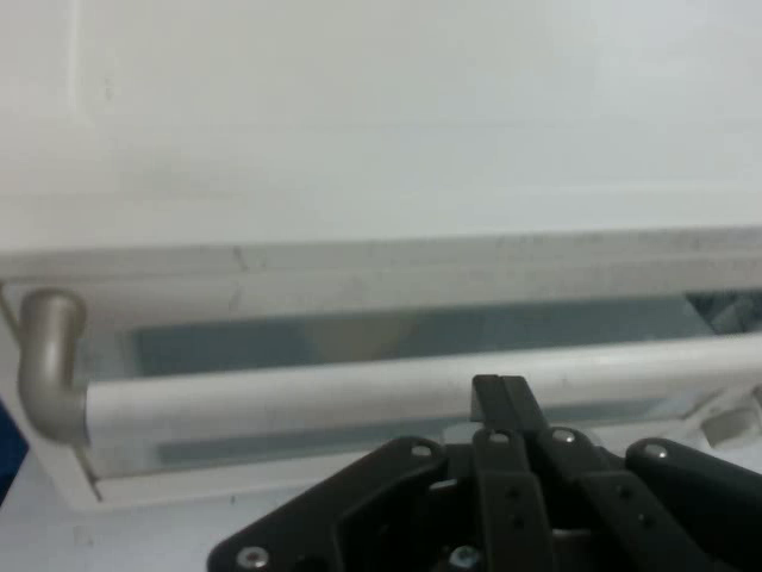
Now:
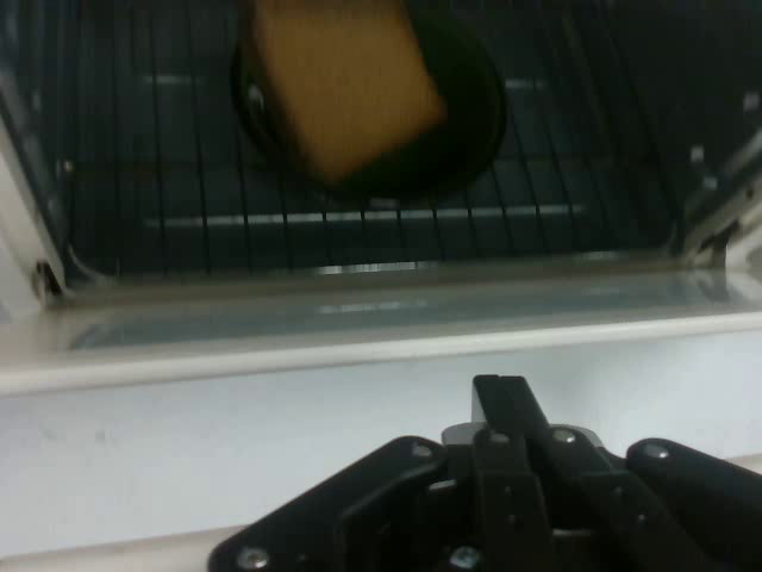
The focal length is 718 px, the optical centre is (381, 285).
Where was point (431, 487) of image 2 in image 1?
moved
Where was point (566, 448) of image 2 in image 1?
on the gripper
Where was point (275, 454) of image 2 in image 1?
out of view
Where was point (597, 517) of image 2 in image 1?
on the gripper
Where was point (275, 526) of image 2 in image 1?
on the gripper
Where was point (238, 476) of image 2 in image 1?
out of view
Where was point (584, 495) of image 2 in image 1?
on the gripper
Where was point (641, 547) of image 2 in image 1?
on the gripper
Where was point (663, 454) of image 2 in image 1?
on the gripper
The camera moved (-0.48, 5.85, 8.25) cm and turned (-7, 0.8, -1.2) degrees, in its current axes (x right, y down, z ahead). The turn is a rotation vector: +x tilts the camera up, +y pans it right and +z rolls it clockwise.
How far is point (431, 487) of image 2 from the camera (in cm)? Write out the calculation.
Same point in image 1: it moved, so can't triangulate
Estimated depth ≈ 12.9 cm
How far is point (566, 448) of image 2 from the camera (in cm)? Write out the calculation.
Same point in image 1: it moves with the camera, so can't triangulate
Estimated depth ≈ 13.4 cm
